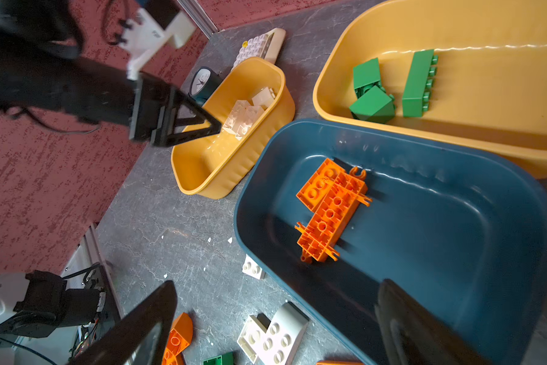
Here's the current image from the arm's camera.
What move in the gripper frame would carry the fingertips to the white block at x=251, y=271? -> 1.2 inches left, 5.5 inches down, 5.2 inches forward.
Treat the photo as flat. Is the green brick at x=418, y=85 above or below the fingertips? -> Above.
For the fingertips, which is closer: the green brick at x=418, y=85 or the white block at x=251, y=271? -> The white block.
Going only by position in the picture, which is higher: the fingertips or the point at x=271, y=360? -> The fingertips.
